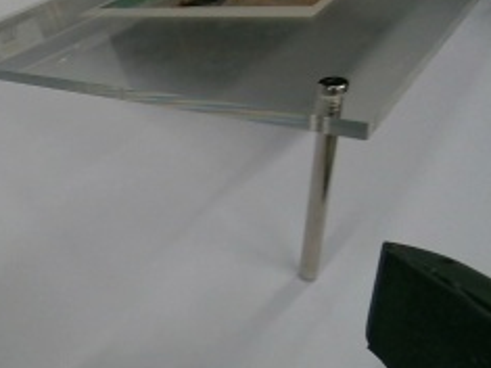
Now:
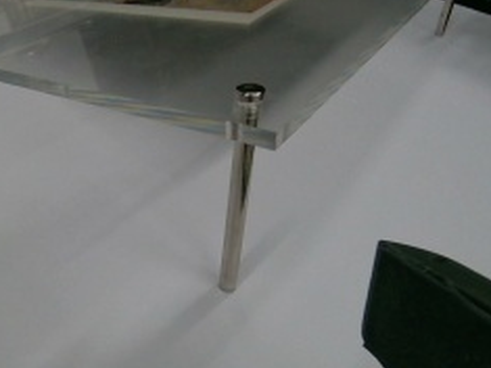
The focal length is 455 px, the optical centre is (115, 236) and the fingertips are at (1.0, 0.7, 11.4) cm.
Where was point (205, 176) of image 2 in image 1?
[276, 168]
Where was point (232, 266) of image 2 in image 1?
[313, 255]
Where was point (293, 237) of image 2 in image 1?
[371, 223]
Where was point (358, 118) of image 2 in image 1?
[423, 99]
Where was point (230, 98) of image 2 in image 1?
[312, 92]
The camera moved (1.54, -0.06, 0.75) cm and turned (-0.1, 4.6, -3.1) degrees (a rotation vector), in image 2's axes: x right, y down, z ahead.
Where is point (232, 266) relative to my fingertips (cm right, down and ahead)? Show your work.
In image 1: (313, 255)
Lens distortion: small
Without the rotation = (313, 255) rotated by (0.1, -4.6, 3.1) degrees = (270, 263)
Shift in x = 270 - 232 = 38 px
Pixels from centre = 270 - 115 = 155 px
Depth = (focal length · move right - pixels from centre · move ahead) / shift = (455 · 1.54 - 155 · 0.75) / 38 = (700.7 - 116.25) / 38 = 584.45 / 38 = 15.4 cm
Right of the camera = (x - centre x) · depth / focal length = (232 - 115) · 15.4 / 455 = 4.0 cm
Down from the camera = (y - centre y) · depth / focal length = (266 - 236) · 15.4 / 455 = 1.0 cm
From the fingertips = (right, down, depth) - fingertips = (4.0, 1.0, 15.4) - (1.0, 0.7, 11.4) = (3.0, 0.3, 4.0) cm
Would closing now pinch that exact spot? no
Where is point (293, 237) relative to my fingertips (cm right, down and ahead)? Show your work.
In image 1: (371, 223)
Lens distortion: small
Without the rotation = (371, 223) rotated by (0.1, -4.6, 3.1) degrees = (325, 235)
Shift in x = 325 - 293 = 32 px
Pixels from centre = 325 - 115 = 210 px
Depth = (focal length · move right - pixels from centre · move ahead) / shift = (455 · 1.54 - 210 · 0.75) / 32 = (700.7 - 157.5) / 32 = 543.2 / 32 = 17.0 cm
Right of the camera = (x - centre x) · depth / focal length = (293 - 115) · 17.0 / 455 = 6.7 cm
Down from the camera = (y - centre y) · depth / focal length = (237 - 236) · 17.0 / 455 = 0.0 cm
From the fingertips = (right, down, depth) - fingertips = (6.7, 0.0, 17.0) - (1.0, 0.7, 11.4) = (5.7, -0.7, 5.6) cm
Would closing now pinch that exact spot? no
